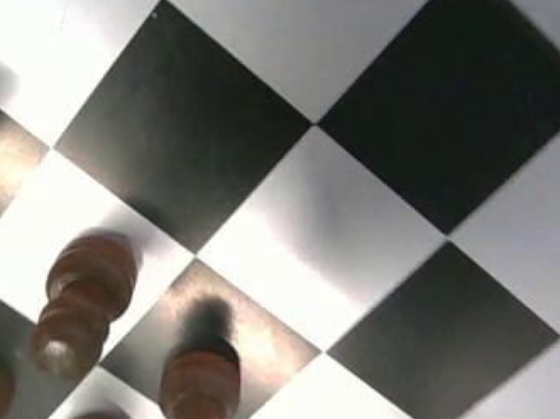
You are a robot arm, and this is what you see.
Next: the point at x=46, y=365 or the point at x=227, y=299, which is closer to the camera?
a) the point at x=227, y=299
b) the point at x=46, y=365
b

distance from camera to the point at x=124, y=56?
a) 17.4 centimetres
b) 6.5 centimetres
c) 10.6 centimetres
c

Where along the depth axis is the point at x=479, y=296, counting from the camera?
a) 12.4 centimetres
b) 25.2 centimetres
a

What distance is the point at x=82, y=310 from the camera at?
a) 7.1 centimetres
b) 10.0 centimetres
b

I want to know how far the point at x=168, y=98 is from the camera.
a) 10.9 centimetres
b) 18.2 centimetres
a

